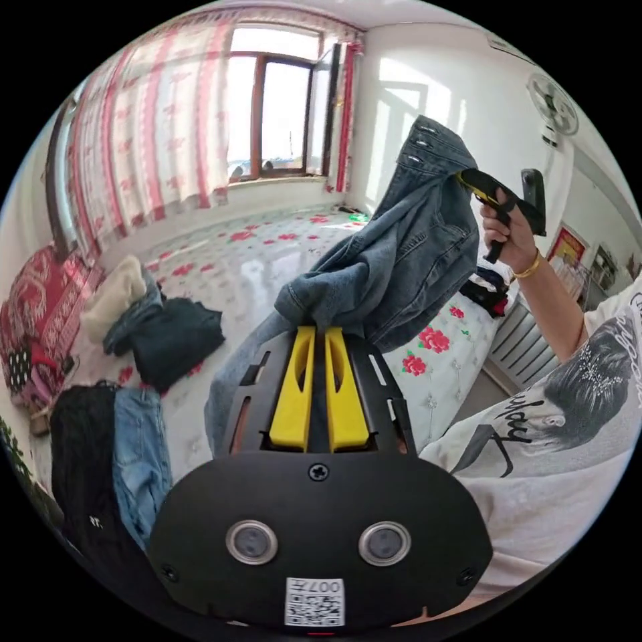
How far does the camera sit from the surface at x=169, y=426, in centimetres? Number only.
36.4
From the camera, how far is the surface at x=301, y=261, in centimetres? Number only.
100.1
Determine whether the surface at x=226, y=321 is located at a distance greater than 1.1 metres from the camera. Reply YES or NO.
NO
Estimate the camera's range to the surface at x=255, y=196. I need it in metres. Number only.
1.447
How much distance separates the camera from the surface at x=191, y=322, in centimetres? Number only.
50.9
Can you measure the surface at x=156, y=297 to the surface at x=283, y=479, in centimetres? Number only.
82.9
